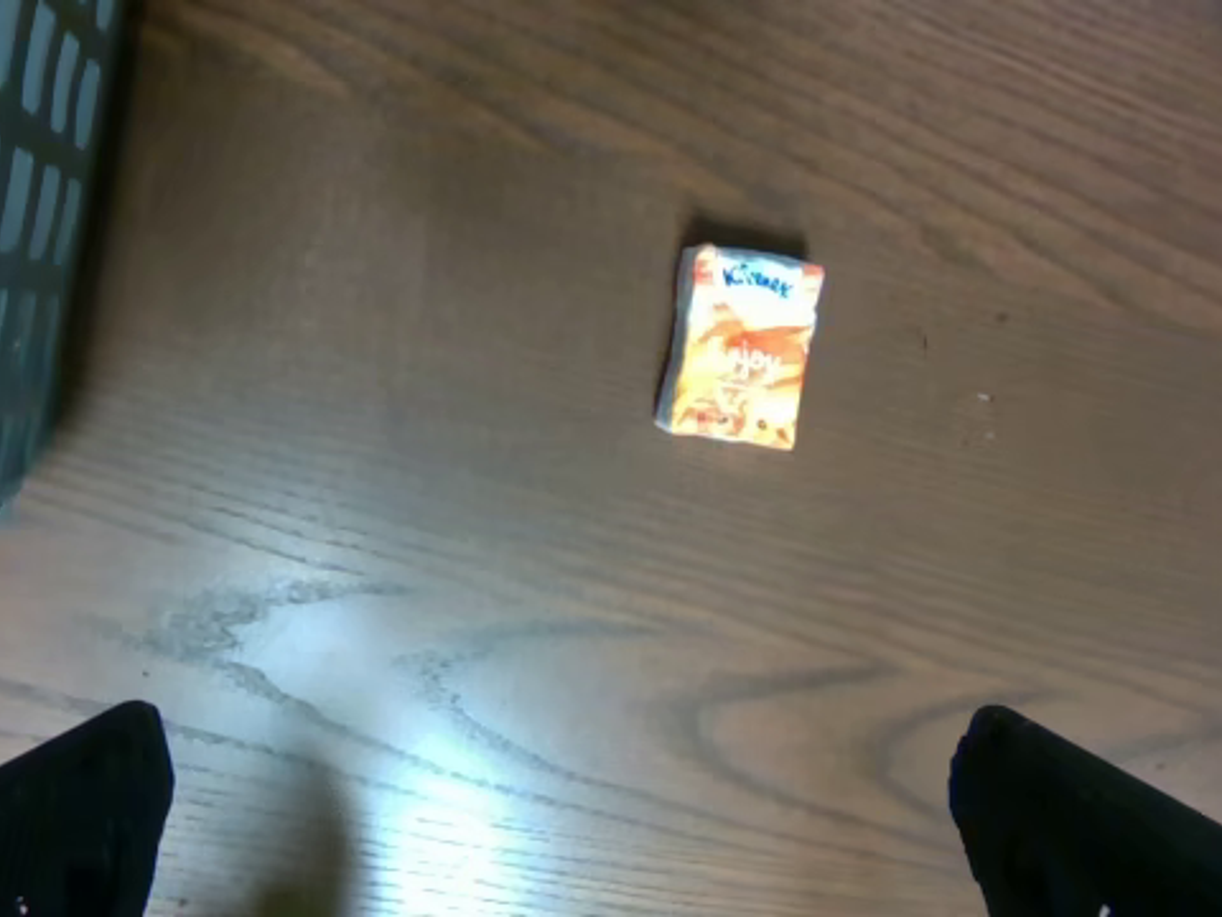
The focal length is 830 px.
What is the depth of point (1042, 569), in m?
0.380
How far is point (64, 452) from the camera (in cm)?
30.7
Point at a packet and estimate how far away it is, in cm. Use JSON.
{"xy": [749, 291], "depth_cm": 30.9}
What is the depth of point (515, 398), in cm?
33.1
